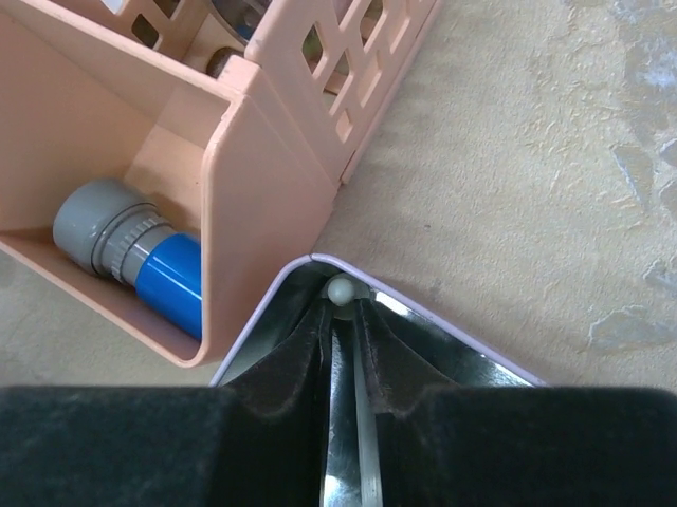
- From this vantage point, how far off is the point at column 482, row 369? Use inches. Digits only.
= 4.8
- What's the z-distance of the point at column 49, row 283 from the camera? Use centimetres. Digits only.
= 18.5
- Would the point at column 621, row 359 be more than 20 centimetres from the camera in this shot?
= Nope.
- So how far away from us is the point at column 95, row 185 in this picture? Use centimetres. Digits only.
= 15.2
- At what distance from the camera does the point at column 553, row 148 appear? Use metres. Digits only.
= 0.158
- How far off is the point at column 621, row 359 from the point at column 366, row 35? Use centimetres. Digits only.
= 13.1
